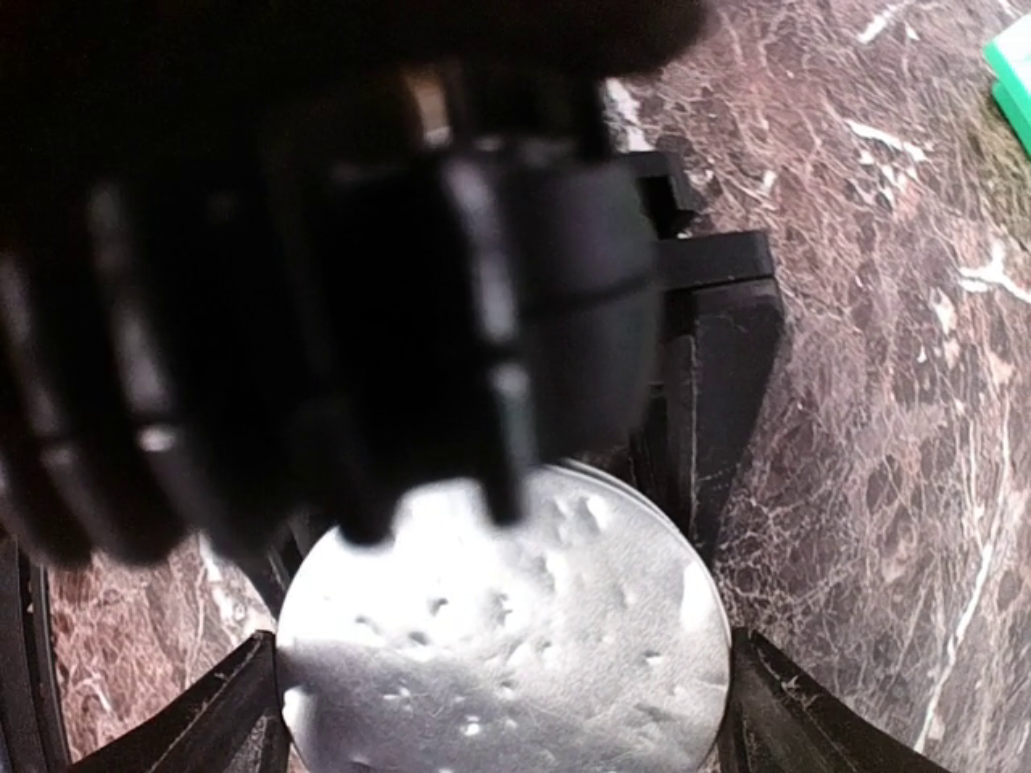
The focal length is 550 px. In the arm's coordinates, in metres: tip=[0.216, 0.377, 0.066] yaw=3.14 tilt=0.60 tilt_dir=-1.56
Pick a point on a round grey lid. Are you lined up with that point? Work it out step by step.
Round grey lid: at (556, 643)
Spot straight below the gripper: (502, 667)
Gap right in the image: about 0.009 m
Gap up in the image: about 0.009 m
Image right, in the arm's axes = (cos(yaw), sin(yaw)) = (cos(3.14), sin(3.14)) = (-1.000, 0.002)
Image up, in the arm's axes = (-sin(yaw), cos(yaw)) = (-0.002, -1.000)
Move = gap right * image right + gap up * image up = 0.009 * (-1.000, 0.002) + 0.009 * (-0.002, -1.000) = (-0.009, -0.009) m
New position = tip + move = (0.216, 0.377) + (-0.009, -0.009) = (0.207, 0.368) m
Distance to move = sqrt((-0.009)^2 + (-0.009)^2) = 0.013 m
Lined up (within 0.02 m)? 0.013 < 0.02, so yes
